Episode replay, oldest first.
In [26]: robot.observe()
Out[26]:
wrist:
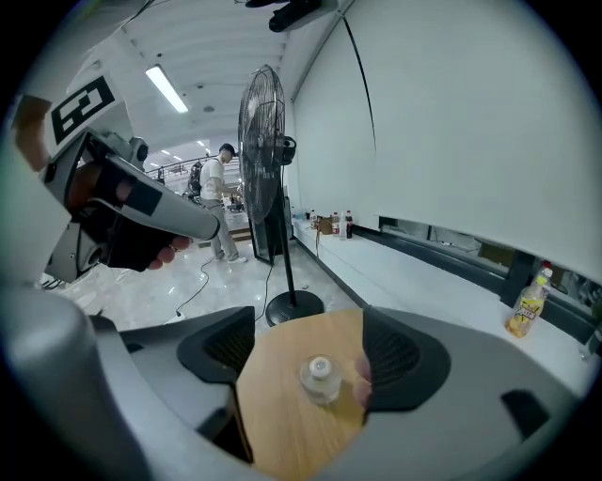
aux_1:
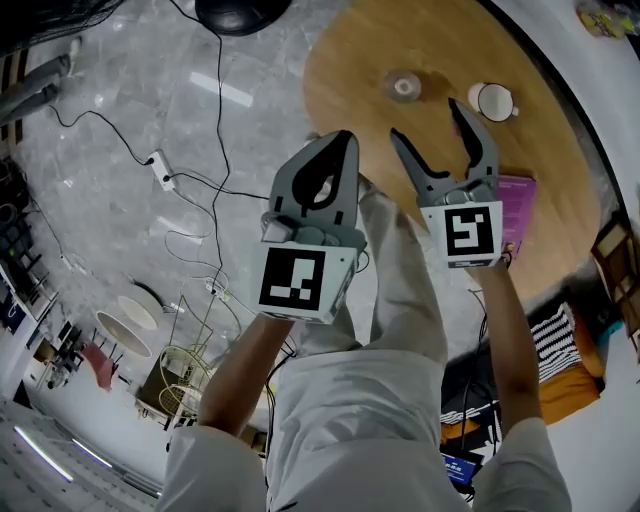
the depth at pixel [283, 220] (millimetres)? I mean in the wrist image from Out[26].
770
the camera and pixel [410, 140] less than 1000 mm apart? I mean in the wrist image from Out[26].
Yes.
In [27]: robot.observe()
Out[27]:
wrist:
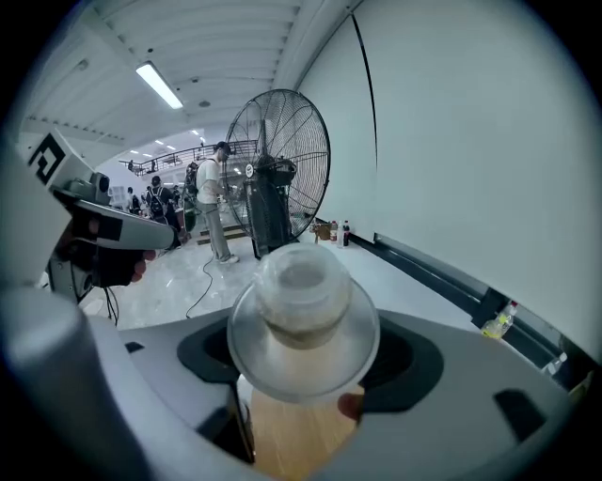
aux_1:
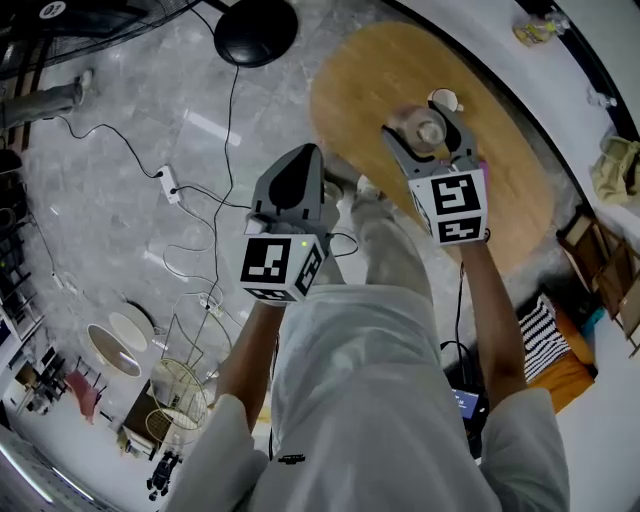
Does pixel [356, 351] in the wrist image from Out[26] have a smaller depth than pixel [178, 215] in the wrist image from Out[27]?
Yes.
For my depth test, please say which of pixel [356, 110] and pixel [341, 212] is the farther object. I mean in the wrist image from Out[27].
pixel [341, 212]
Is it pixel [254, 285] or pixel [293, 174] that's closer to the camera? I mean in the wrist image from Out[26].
pixel [254, 285]
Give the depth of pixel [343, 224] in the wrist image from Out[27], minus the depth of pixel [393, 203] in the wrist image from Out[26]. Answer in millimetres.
515
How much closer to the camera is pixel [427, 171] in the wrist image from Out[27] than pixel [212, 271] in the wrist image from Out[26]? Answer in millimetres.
1102
